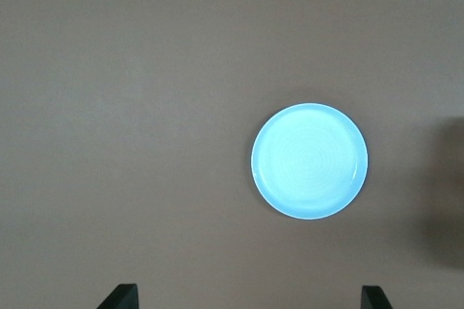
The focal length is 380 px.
Query: Is the blue plate located at (310,160) narrower than a width of 9 cm?
Options: Yes | No
Result: No
Query: With the wrist camera held in place, toward which side should the blue plate located at (310,160) be moved to centre it horizontally in the image?
Options: right | left
Result: left
